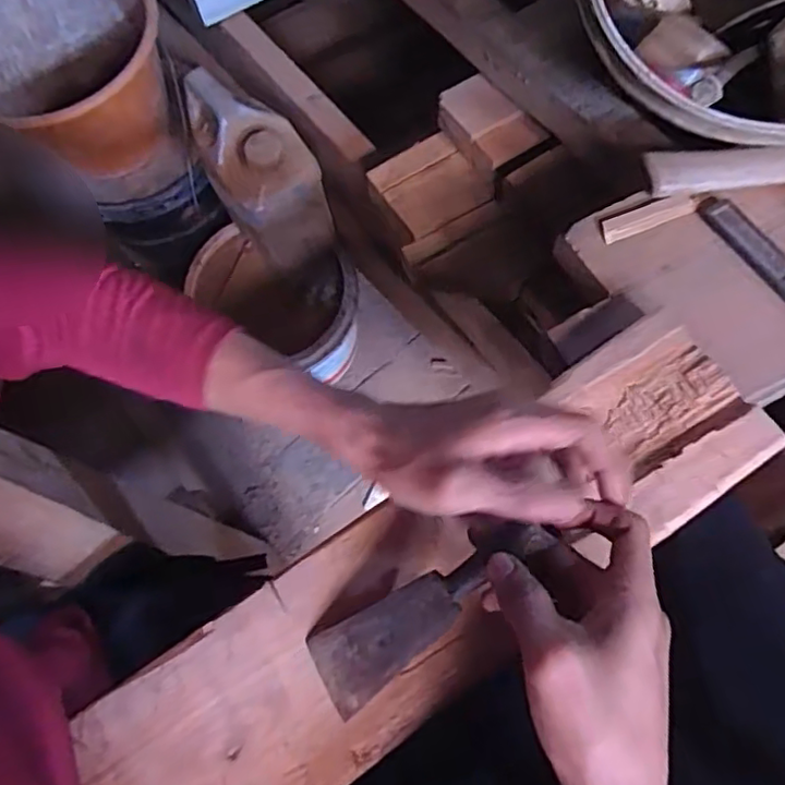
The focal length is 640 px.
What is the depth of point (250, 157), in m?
0.814
